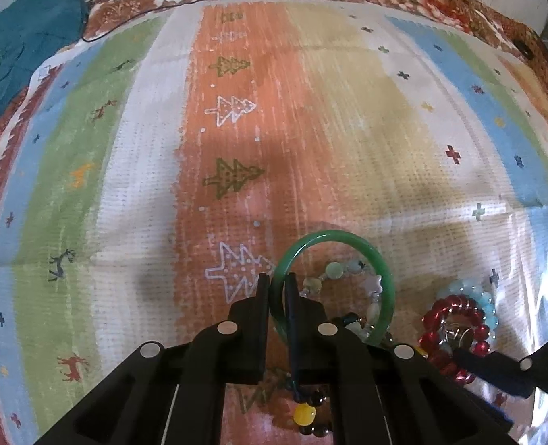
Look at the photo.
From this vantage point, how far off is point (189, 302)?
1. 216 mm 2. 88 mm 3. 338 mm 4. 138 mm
4

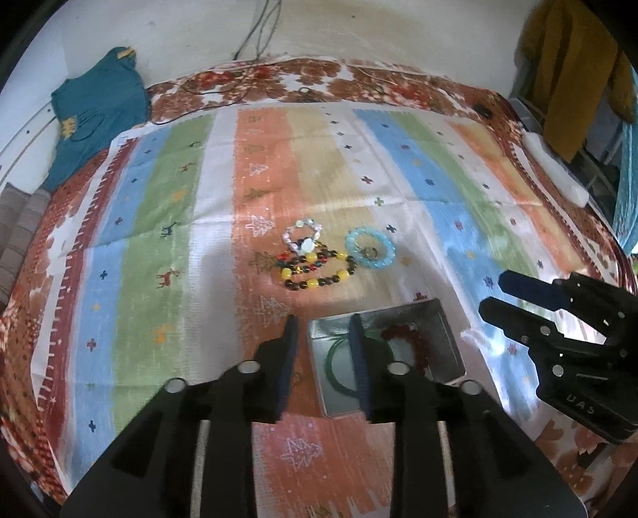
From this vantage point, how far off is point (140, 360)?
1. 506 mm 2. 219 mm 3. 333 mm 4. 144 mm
2

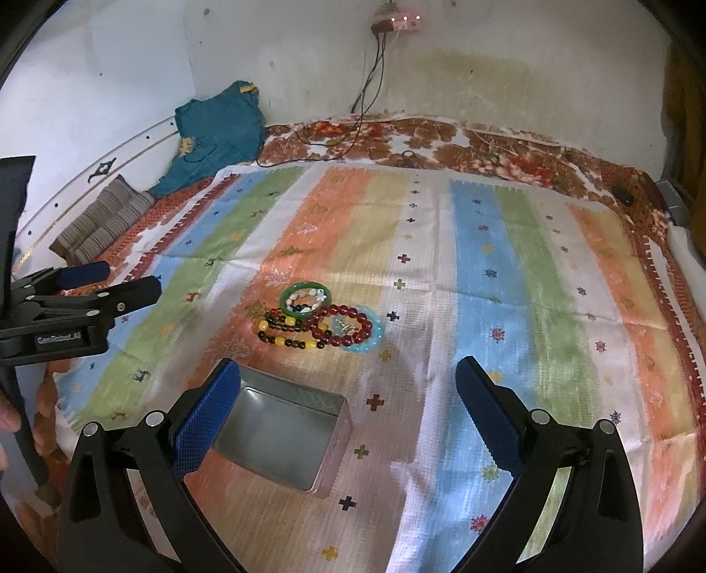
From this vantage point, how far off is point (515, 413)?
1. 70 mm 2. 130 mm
1

